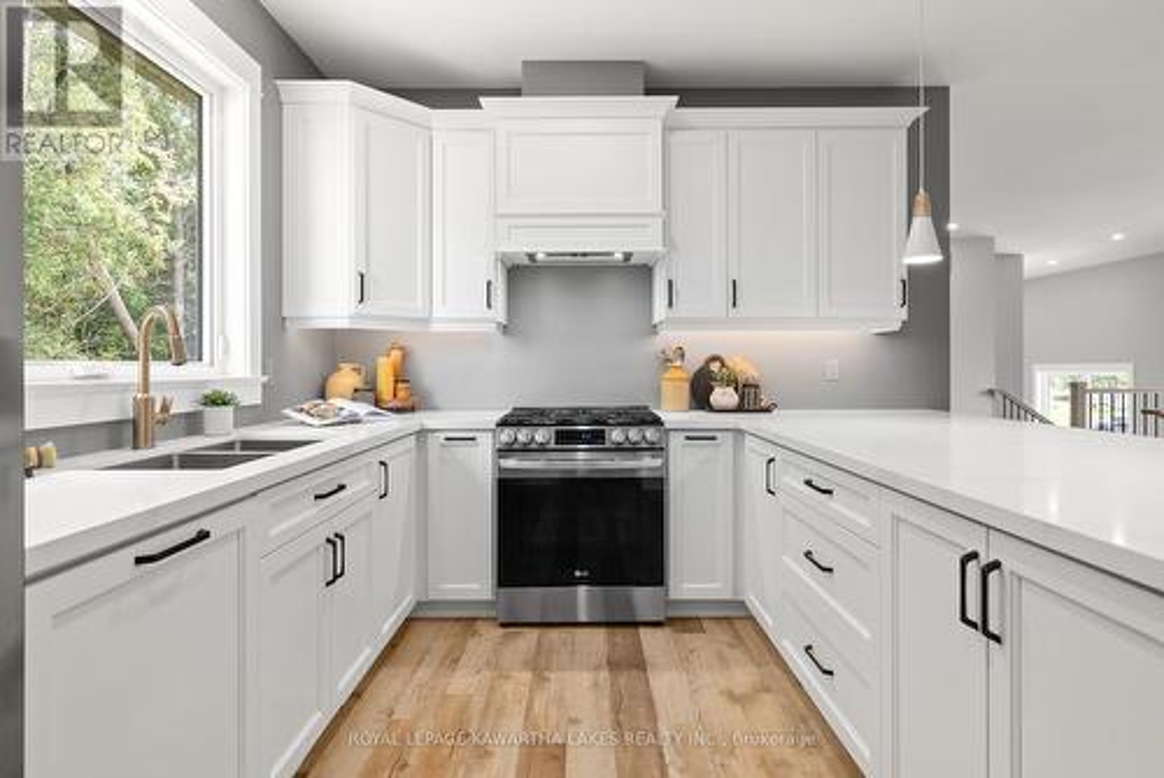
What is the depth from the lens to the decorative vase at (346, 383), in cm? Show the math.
Edge pixels: (324, 382), (364, 382)
True size across the view ≈ 20.0 cm
Size in the image = 364 - 324 = 40 px
Focal length ≈ 690 px
Distance = focal length * true size / size in the image = 690 * 20.0 / 40 = 345.0 cm
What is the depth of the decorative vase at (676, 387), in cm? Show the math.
Edge pixels: (674, 362), (674, 411)
True size across the view ≈ 25.5 cm
Size in the image = 411 - 362 = 49 px
Distance = focal length * true size / size in the image = 690 * 25.5 / 49 = 359.1 cm
